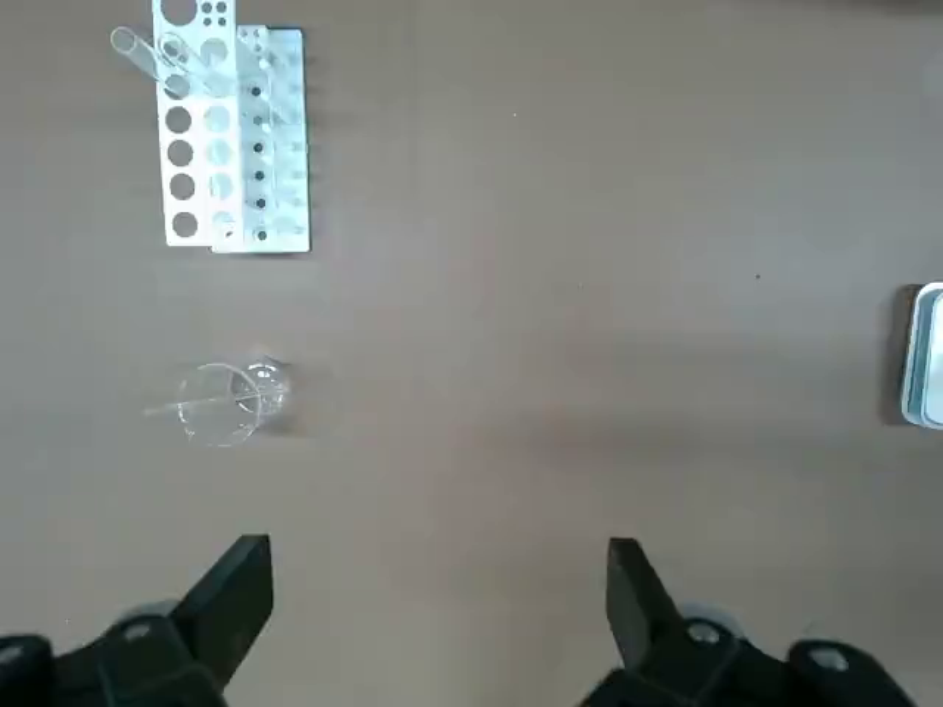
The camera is 605 millimetres above the work surface.
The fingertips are 456 millimetres off the work surface.
